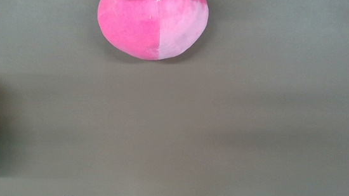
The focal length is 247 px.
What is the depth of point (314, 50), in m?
0.503
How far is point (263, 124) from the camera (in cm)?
55.5
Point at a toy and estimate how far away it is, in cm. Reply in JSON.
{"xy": [151, 16], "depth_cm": 37.6}
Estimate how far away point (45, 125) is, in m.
0.567
